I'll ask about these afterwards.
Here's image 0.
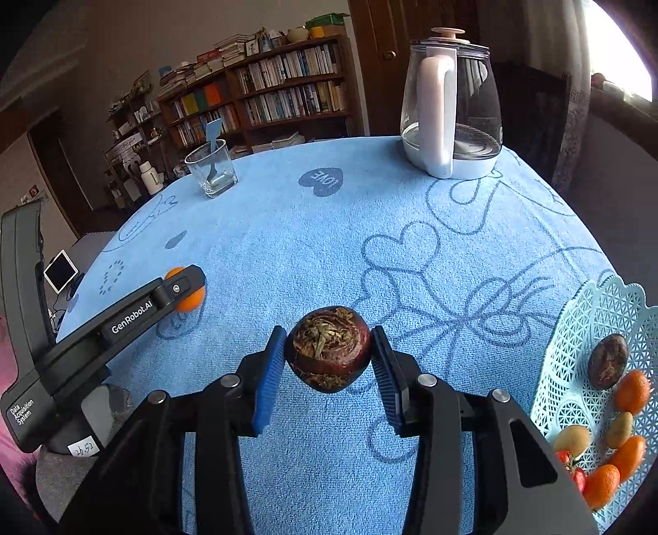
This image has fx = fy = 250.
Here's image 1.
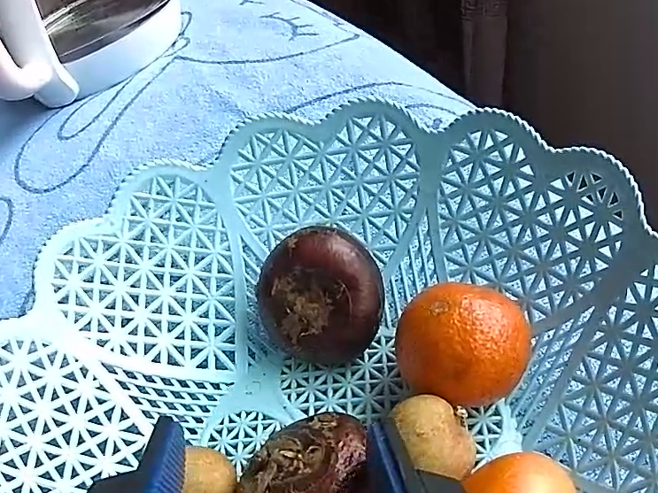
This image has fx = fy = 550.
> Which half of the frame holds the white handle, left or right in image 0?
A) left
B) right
B
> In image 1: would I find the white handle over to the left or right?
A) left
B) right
A
